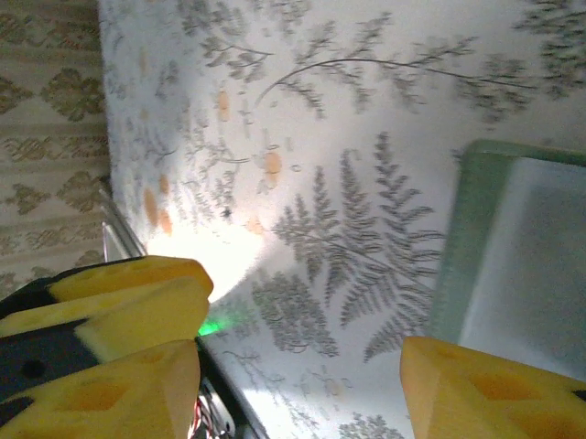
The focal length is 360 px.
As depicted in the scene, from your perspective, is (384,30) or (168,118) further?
(168,118)

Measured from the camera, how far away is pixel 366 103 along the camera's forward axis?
5.35 inches

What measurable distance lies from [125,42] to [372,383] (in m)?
0.35

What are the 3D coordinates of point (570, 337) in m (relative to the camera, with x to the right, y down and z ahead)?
(0.076, 0.033, 0.098)

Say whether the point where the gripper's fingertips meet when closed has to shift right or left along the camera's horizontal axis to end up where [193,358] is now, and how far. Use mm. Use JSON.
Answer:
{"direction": "left", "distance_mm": 27}

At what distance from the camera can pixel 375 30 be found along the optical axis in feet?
0.41

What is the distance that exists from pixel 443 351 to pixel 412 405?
1.8 cm

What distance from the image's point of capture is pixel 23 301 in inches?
5.53

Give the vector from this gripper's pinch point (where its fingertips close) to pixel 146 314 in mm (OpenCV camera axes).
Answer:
(-48, -5, 19)

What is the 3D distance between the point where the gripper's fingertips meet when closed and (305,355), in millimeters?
115

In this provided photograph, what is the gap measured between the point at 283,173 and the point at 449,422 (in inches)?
5.40

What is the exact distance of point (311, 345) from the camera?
7.66 inches

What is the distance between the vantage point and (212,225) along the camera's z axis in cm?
26.1

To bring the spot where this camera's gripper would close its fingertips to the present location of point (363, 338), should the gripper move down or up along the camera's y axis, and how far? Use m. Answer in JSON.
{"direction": "down", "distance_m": 0.019}

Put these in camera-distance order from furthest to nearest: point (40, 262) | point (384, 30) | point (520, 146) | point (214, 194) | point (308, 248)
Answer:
point (40, 262), point (214, 194), point (308, 248), point (384, 30), point (520, 146)

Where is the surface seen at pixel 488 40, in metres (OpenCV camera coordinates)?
(0.054, -0.050, 0.100)

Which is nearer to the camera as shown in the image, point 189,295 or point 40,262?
point 189,295

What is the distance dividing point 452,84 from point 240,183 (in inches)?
5.44

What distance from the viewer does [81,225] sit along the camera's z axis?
555 mm

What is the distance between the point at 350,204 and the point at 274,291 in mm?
86

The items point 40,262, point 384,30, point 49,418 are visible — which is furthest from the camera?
point 40,262

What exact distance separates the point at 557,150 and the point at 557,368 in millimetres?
63

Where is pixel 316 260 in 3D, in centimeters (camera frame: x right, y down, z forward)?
(1.0, 2.0, 17.7)

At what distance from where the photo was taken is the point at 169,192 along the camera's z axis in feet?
1.04

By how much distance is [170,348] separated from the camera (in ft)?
0.27

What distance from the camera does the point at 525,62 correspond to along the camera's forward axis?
0.309ft

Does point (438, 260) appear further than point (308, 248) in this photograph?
No
